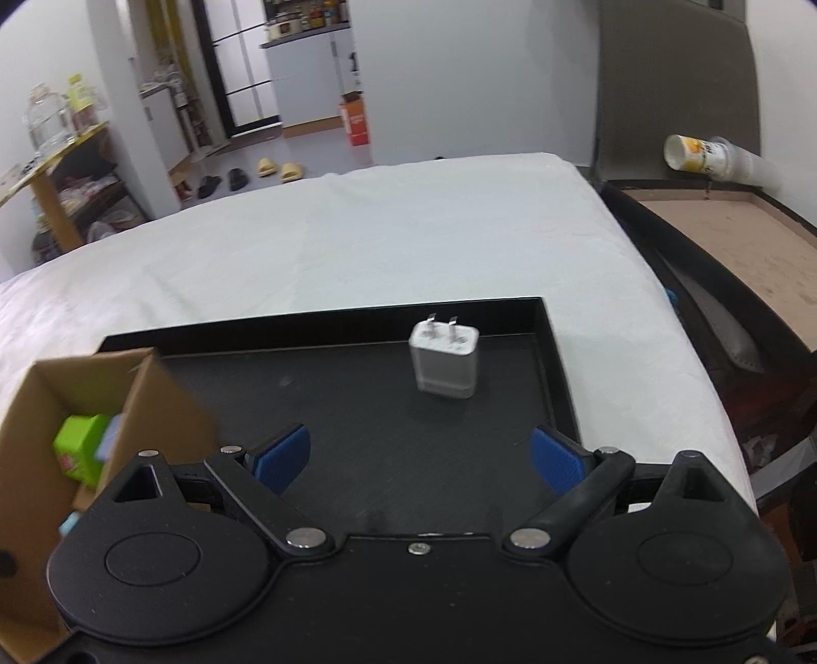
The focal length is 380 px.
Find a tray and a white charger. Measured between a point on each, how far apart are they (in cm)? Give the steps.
Tray: pixel (401, 459), depth: about 21.0 cm
White charger: pixel (443, 349), depth: about 20.8 cm
Gap across the image: about 6.8 cm
Depth gap = 21.0 - 20.8 = 0.2 cm
Total distance = sqrt(gap across the image^2 + depth gap^2) = sqrt(6.8^2 + 0.2^2) = 6.8 cm
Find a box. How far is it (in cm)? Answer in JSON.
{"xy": [353, 111], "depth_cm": 176.4}
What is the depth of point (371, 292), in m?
0.323
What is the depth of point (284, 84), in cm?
200.3
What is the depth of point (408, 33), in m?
1.021
